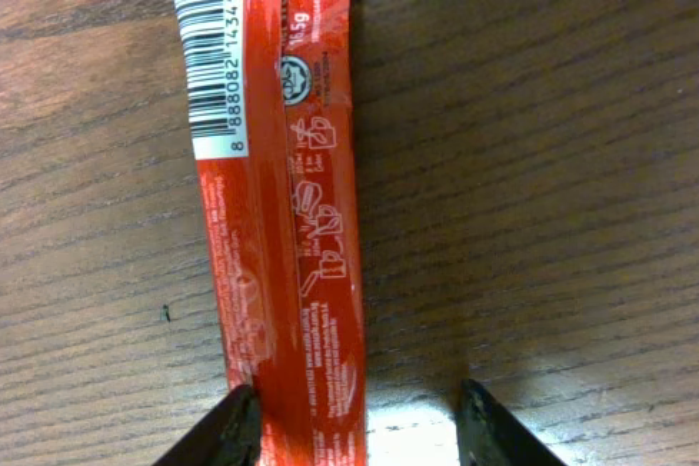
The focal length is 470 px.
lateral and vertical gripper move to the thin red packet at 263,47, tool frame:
1.5 centimetres to the left, 7.1 centimetres up
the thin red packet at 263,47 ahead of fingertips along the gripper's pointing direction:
1.4 centimetres
